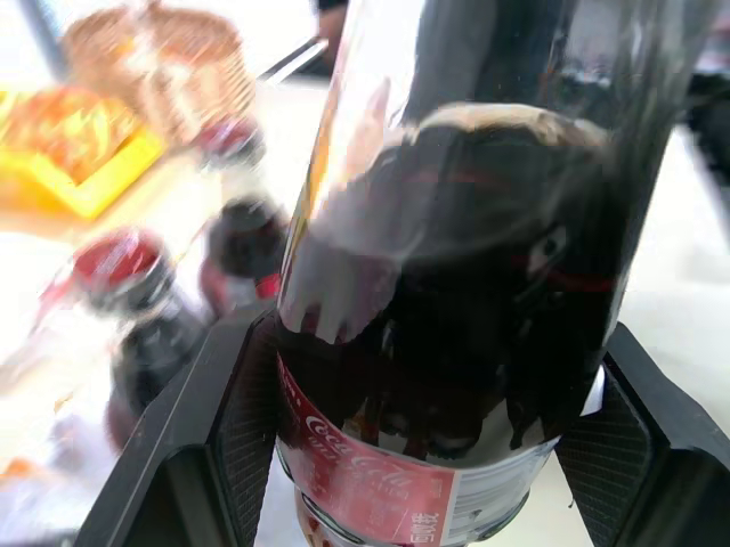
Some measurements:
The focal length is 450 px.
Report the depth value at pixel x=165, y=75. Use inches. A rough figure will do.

18 in

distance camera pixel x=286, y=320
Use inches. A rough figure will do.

3 in

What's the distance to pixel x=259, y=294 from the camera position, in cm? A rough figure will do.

24 cm

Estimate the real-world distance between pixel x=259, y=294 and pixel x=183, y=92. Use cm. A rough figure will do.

35 cm

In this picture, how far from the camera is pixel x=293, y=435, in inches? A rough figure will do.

3 in

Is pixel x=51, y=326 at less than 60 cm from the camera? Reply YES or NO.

YES

